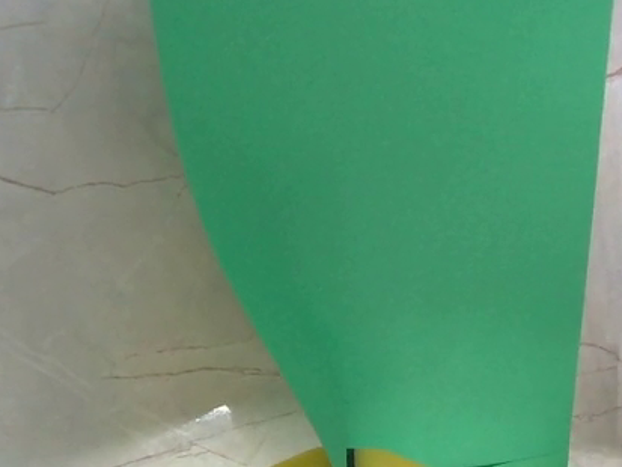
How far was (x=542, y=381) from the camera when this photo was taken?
13.1cm

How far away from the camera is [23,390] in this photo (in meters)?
0.096

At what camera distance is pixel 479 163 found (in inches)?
4.40

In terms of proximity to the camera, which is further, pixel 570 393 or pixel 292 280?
pixel 570 393

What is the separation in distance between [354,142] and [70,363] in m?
0.060

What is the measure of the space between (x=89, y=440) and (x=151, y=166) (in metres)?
0.048

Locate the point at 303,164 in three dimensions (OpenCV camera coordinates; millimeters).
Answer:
(-1, -12, 101)

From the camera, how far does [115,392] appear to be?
0.330 feet

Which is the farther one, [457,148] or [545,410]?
[545,410]

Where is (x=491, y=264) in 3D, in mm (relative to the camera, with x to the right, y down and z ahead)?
(37, 6, 118)

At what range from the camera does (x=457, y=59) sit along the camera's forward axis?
0.106 metres

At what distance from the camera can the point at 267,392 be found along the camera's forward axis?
0.110 meters

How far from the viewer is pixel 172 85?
0.305 feet

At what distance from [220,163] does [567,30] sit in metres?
0.071

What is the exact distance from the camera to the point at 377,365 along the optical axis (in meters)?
0.114

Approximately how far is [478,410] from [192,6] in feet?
0.317

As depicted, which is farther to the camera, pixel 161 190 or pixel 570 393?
pixel 570 393

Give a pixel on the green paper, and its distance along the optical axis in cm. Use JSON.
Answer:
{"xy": [398, 196], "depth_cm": 10.7}
